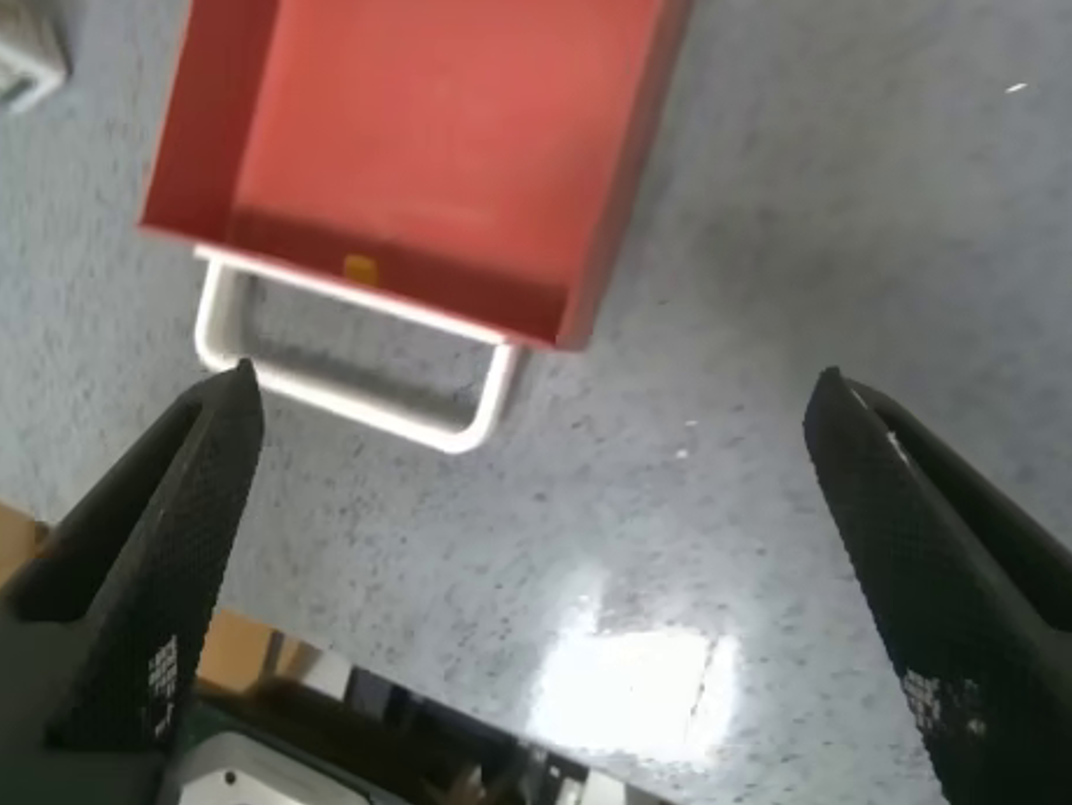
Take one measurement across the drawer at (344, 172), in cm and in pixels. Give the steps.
Real span ≈ 20.3 cm
Opposite edges: (163, 129), (619, 239)
Span in the image = √((619 − 163)² + (239 − 129)²) = 469 px
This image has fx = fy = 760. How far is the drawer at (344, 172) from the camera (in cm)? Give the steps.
Distance from the camera = focal length × real span / span in the image = 760 × 20.3 / 469 = 32.9 cm
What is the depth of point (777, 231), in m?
0.310
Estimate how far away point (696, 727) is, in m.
0.321
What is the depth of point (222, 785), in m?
0.425
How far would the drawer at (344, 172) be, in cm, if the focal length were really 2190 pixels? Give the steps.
Distance from the camera = focal length × real span / span in the image = 2190 × 20.3 / 469 = 94.8 cm
